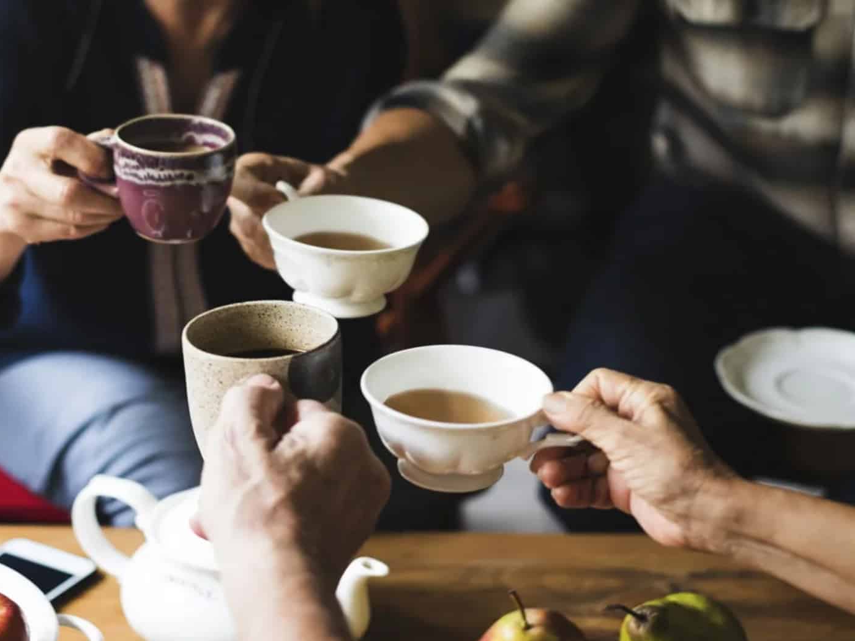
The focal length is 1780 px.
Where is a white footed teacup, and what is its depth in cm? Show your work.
Location: (458, 439)
Edges: (370, 404), (579, 439)
Apparent span = sqrt((579 - 370)^2 + (439 - 404)^2) = 212 px
True span ≈ 12.6 cm
Depth = focal length * true span / apparent span = 1780 * 12.6 / 212 = 105.8 cm
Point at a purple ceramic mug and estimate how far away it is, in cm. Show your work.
Location: (170, 174)
Edges: (79, 174), (231, 187)
Apparent span = sqrt((231 - 79)^2 + (187 - 174)^2) = 153 px
True span ≈ 9.9 cm
Depth = focal length * true span / apparent span = 1780 * 9.9 / 153 = 115.2 cm
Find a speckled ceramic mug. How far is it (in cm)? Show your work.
Location: (258, 354)
Edges: (185, 366), (342, 343)
Apparent span = sqrt((342 - 185)^2 + (366 - 343)^2) = 159 px
True span ≈ 9.1 cm
Depth = focal length * true span / apparent span = 1780 * 9.1 / 159 = 101.9 cm
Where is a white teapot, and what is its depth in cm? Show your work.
Location: (185, 581)
Edges: (73, 523), (359, 635)
Apparent span = sqrt((359 - 73)^2 + (635 - 523)^2) = 307 px
True span ≈ 19.8 cm
Depth = focal length * true span / apparent span = 1780 * 19.8 / 307 = 114.8 cm
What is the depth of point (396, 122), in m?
1.592
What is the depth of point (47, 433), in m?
1.504
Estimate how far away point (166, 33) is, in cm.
157.5
